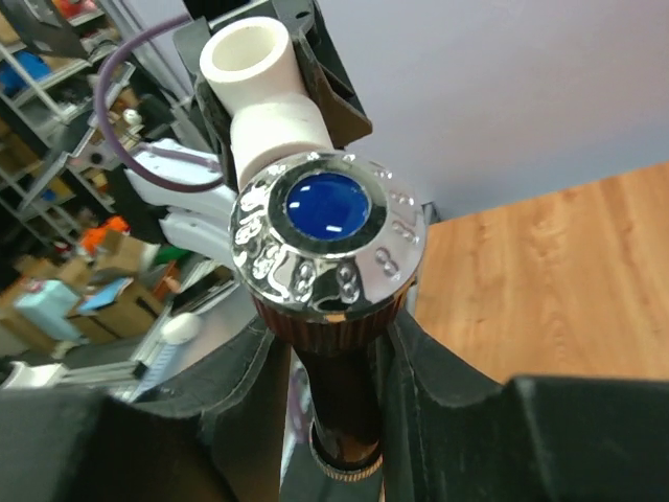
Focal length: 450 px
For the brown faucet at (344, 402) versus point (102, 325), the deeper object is point (102, 325).
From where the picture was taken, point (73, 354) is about 2956 millimeters away.
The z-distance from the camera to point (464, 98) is 626 millimeters.
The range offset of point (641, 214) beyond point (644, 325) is 99 millimeters.
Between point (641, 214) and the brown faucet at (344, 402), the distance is 538 millimeters.
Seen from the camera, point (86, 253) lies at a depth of 3260 millimeters.
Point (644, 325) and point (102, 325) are 3092 millimeters apart.
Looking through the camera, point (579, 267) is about 502 millimeters away.
